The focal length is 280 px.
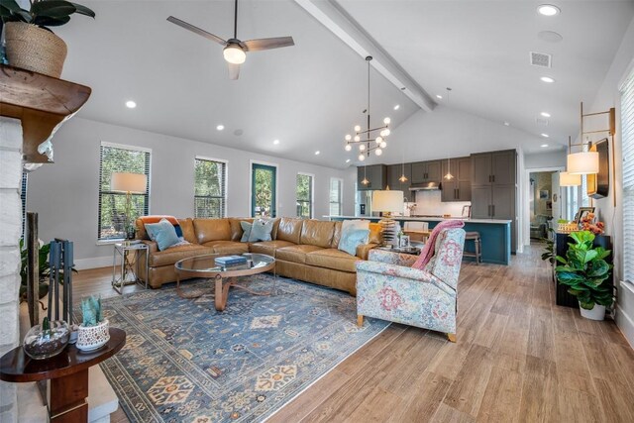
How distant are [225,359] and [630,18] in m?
4.12

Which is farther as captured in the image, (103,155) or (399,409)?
(103,155)

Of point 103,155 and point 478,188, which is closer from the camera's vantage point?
point 103,155

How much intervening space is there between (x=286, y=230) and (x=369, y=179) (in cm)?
534

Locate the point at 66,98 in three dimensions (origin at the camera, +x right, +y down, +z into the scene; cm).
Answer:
(-79, -36, 89)

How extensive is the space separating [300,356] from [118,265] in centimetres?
471

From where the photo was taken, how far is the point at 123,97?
471 cm

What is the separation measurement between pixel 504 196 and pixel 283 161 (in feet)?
19.7

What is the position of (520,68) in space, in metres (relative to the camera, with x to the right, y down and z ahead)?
(2.58, -1.81, 3.56)

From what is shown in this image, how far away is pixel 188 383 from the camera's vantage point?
71.6 inches

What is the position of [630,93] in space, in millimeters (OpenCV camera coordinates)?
(2716, -1021, 2439)

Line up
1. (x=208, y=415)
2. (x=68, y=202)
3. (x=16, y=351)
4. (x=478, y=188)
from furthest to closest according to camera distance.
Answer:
(x=478, y=188)
(x=68, y=202)
(x=208, y=415)
(x=16, y=351)

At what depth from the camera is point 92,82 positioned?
4297mm

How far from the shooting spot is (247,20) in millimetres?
3955

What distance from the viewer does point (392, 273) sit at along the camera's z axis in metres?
2.49

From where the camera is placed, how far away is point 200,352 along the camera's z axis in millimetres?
2203

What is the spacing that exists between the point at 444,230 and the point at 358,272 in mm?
875

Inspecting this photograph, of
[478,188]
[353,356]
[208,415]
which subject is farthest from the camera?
[478,188]

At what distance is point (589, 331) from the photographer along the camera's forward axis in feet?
8.76

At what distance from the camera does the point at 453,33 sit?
130 inches

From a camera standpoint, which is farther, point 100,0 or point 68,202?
point 68,202

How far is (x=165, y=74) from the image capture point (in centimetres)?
453

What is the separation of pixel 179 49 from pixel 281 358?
4.42m
